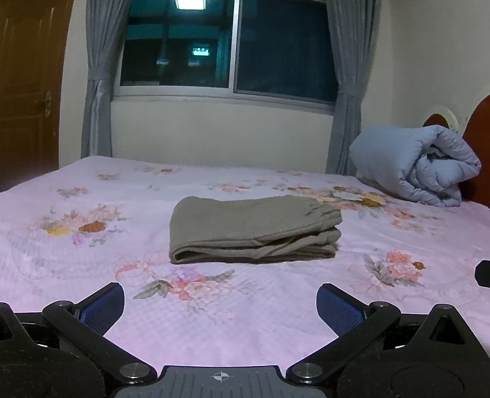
farther item, the rolled blue quilt at [417, 163] vs the pink floral bedsheet at [25, 257] = rolled blue quilt
proximity winner the surface at [333, 105] vs the surface at [90, 105] = surface at [90, 105]
viewer distance to the surface at [285, 281] (m) = 0.39
distance camera to the wooden door at [25, 69] (m) = 1.60
distance camera to the surface at [160, 98] (m) = 1.84
camera-nearest of the surface at [188, 202] and the surface at [98, 23] = surface at [188, 202]
the surface at [296, 125] camera distance (m) = 1.98
